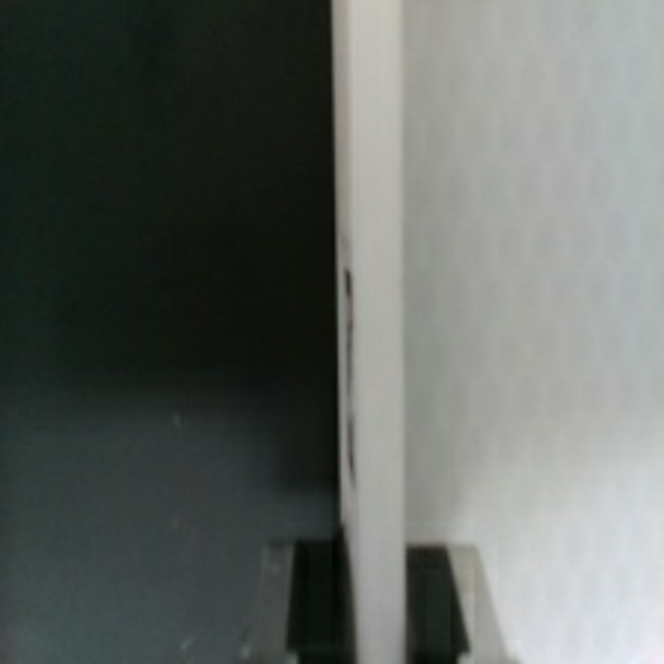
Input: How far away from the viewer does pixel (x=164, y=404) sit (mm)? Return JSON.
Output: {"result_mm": 108}
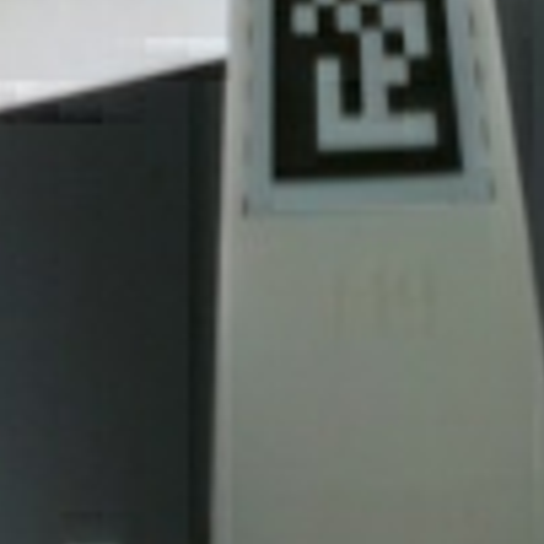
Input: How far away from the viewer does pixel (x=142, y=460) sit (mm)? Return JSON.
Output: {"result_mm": 328}
